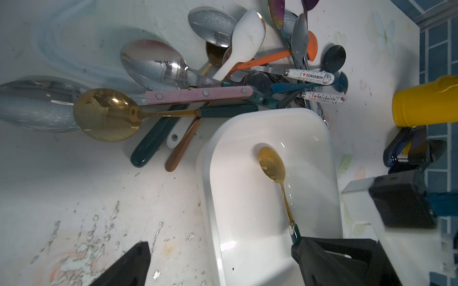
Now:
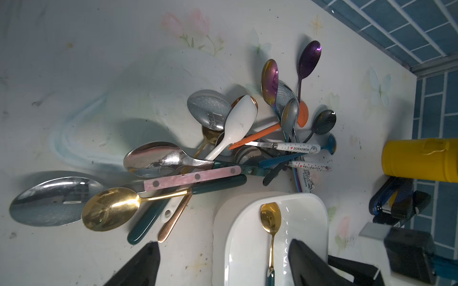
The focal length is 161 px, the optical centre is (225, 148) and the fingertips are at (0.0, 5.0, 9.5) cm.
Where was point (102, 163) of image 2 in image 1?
[96, 73]
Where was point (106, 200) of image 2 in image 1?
[102, 97]
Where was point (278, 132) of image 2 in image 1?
[287, 65]
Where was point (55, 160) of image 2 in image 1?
[40, 62]
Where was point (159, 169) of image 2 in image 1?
[162, 79]
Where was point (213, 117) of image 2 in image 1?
[218, 36]
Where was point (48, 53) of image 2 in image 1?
out of view
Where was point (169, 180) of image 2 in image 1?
[174, 94]
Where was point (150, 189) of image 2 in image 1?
[152, 102]
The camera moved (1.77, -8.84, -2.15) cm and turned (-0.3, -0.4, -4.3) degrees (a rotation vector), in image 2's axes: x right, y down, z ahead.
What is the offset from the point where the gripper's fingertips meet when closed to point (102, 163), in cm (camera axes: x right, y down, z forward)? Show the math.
Match in image 1: (96, 73)
Lens distortion: small
With the camera's turn undone = (96, 73) rotated by (0.3, 0.4, 4.3) degrees = (103, 63)
Parallax in y = 63 − 163 = -100 px
Pixels from centre = 63 − 148 = -85 px
Depth = (focal length × move down − pixels from centre × move ahead) / parallax = (161 × (-8.84) − (-85) × (-2.15)) / (-100) = (-1423.24 − 182.75) / (-100) = -1605.99 / (-100) = 16.1 cm
Right of the camera ≈ -12.3 cm
Down from the camera ≈ 1.3 cm
From the fingertips = (right, down, depth) − fingertips = (-12.3, 1.3, 16.1) − (0.0, 5.0, 9.5) = (-12.3, -3.7, 6.6) cm
If I closed now, would that point be between the fingertips? no
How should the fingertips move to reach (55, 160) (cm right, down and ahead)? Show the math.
Match in image 1: (40, 62)
Lens distortion: small
With the camera's turn undone = (40, 62) rotated by (0.3, 0.4, 4.3) degrees = (49, 48)
Parallax in y = 48 − 160 = -112 px
Pixels from centre = 48 − 148 = -100 px
Depth = (focal length × move down − pixels from centre × move ahead) / parallax = (161 × (-8.84) − (-100) × (-2.15)) / (-112) = (-1423.24 − 215) / (-112) = -1638.24 / (-112) = 14.6 cm
Right of the camera ≈ -15.5 cm
Down from the camera ≈ 0.9 cm
From the fingertips = (right, down, depth) − fingertips = (-15.5, 0.9, 14.6) − (0.0, 5.0, 9.5) = (-15.5, -4.1, 5.1) cm
If I closed now, would that point be between the fingertips? no
